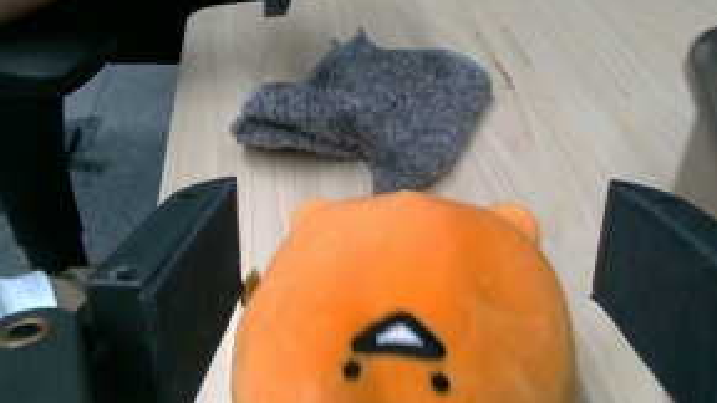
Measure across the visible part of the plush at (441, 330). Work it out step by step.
Physical size ~ 12.0 cm
Edges: (237, 330), (568, 330)
Size in pixels = 568 - 237 = 331 px
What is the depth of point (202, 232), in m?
0.082
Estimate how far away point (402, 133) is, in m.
0.340
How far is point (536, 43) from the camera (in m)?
0.465
